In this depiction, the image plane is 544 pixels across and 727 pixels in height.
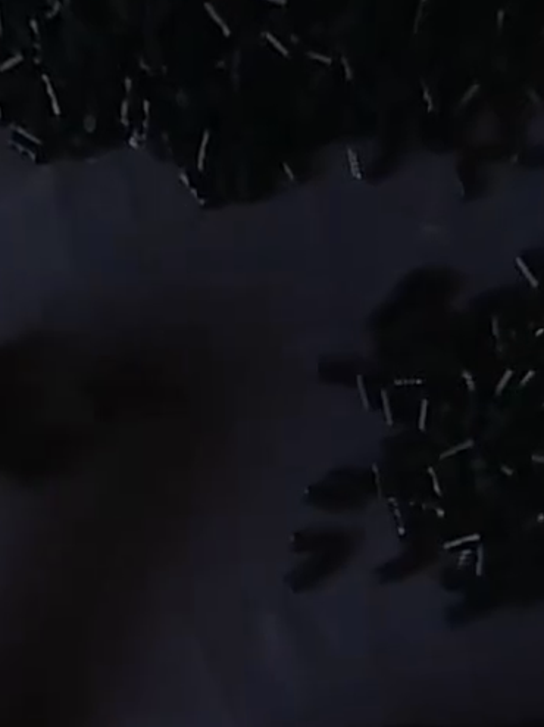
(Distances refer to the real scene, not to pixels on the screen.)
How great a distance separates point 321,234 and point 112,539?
16.9 cm

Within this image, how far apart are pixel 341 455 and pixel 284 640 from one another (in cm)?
8.7

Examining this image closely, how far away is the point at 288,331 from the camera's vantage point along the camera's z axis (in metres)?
0.42

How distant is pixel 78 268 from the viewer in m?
0.42

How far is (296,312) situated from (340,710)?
179mm

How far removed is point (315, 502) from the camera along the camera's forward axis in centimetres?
40.8

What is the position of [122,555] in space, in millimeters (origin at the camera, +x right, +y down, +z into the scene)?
(-66, 85, 393)

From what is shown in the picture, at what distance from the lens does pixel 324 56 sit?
43.7 cm

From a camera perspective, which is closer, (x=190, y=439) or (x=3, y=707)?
(x=3, y=707)

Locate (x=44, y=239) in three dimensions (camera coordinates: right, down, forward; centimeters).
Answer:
(-10.4, -5.4, 43.0)

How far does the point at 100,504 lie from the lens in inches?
15.67

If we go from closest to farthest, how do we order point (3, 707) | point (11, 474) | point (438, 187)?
point (3, 707) < point (11, 474) < point (438, 187)

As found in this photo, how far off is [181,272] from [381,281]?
92 mm

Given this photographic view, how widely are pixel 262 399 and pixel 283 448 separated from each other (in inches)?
0.93

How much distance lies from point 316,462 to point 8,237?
17.4cm

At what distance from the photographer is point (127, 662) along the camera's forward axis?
1.242 feet

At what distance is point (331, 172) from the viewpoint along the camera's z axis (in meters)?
0.45

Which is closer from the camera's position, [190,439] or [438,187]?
[190,439]

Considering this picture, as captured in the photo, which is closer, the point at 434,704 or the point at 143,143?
the point at 434,704

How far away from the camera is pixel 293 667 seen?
0.39 metres

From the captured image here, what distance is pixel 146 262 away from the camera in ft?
1.39

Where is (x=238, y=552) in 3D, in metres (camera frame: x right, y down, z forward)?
(-0.015, 0.085, 0.398)

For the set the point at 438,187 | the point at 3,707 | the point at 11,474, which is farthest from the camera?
the point at 438,187
